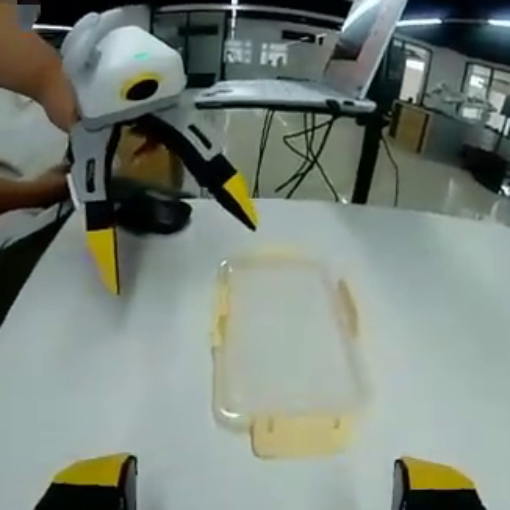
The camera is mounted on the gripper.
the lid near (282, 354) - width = 11.3 centimetres
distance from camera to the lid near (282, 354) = 24.4 centimetres
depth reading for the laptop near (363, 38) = 40.0 centimetres
